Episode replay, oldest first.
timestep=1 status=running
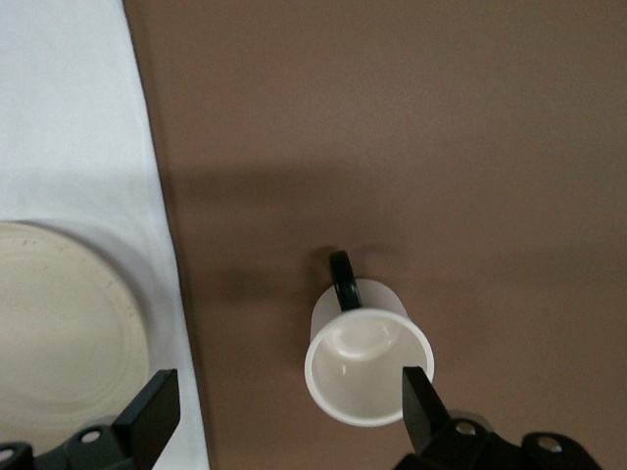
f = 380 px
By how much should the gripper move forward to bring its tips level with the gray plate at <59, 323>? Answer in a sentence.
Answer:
The along-axis distance from the fingertips to the gray plate at <59, 323> works out to 18.6 centimeters.
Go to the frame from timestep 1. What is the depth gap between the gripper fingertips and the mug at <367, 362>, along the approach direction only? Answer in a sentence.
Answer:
Measured along the approach axis, the fingertips are short of the mug at <367, 362> by 18.6 centimeters.
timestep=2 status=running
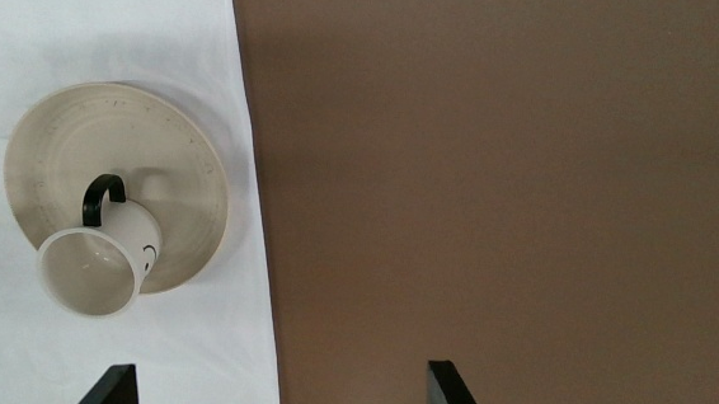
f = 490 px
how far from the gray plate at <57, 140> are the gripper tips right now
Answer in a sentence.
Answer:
The separation between the fingertips and the gray plate at <57, 140> measures 42.2 centimeters.
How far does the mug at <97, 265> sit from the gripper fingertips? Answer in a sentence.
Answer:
The gap between the jaw tips and the mug at <97, 265> is about 43.2 centimeters.
